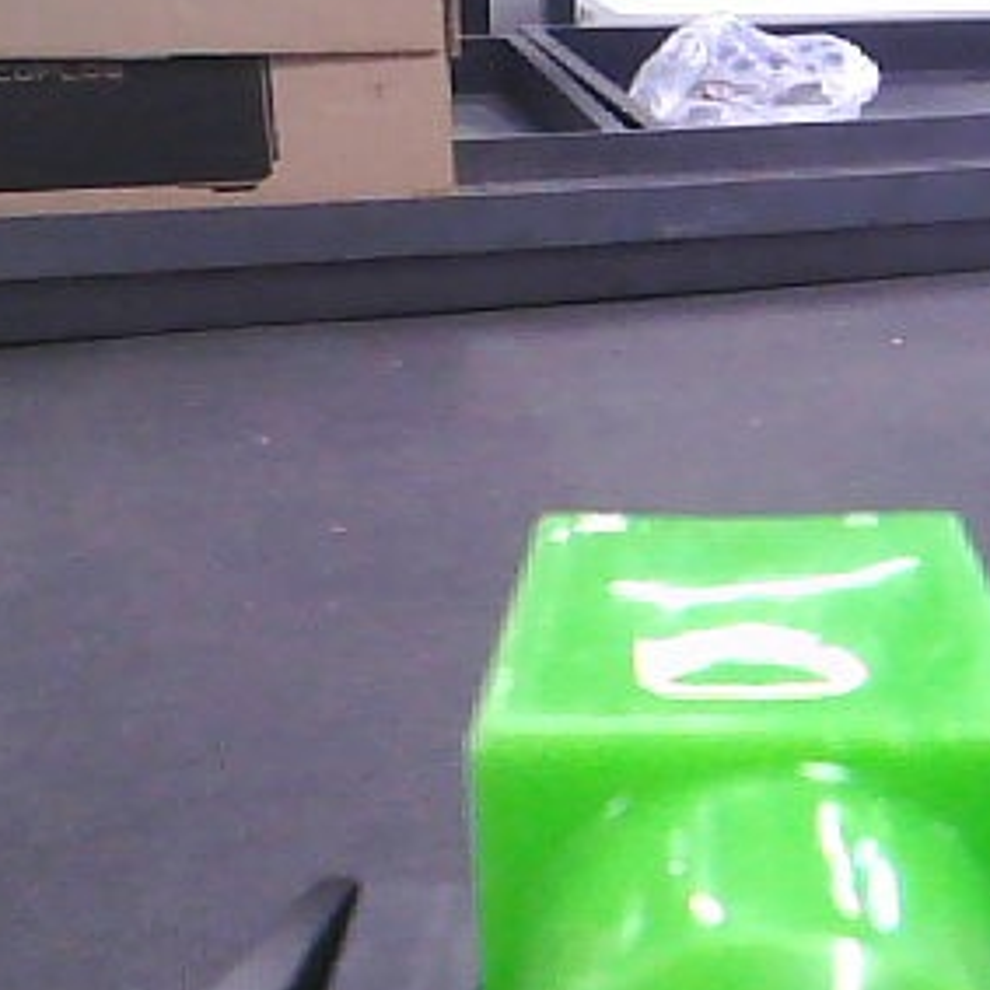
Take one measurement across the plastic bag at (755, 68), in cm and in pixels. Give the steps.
Physical size: about 25.3 cm
Opposite edges: (637, 74), (871, 63)
Size in the image = sqrt((871 - 637)^2 + (74 - 63)^2) = 234 px
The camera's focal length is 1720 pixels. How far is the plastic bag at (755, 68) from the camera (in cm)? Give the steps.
Depth = focal length * physical size / size in the image = 1720 * 25.3 / 234 = 186.0 cm
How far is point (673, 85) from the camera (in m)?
1.812
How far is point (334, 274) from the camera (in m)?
1.033
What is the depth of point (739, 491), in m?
0.865
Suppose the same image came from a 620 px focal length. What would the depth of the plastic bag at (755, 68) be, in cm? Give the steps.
Depth = focal length * physical size / size in the image = 620 * 25.3 / 234 = 67.0 cm
